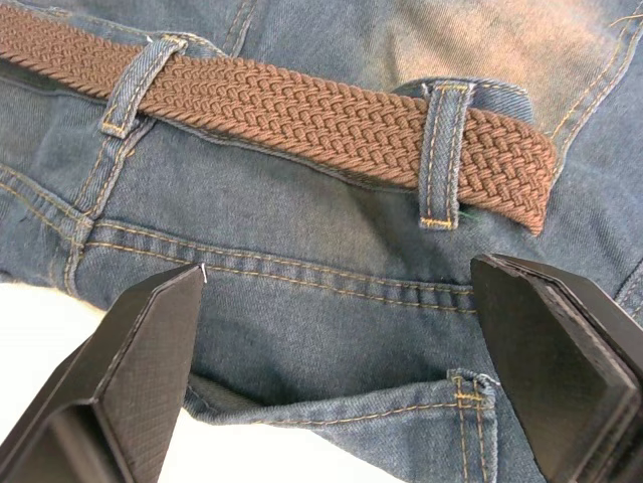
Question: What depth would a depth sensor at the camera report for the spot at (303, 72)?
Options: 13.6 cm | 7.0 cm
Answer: 13.6 cm

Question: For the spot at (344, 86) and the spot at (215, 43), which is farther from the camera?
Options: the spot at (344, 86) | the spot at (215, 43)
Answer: the spot at (215, 43)

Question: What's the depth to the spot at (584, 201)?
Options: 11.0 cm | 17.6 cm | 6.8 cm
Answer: 11.0 cm

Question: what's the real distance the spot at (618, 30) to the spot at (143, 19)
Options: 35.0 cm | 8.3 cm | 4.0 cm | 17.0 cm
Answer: 17.0 cm

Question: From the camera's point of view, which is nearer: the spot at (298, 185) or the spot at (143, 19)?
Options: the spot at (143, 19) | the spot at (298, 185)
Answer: the spot at (298, 185)

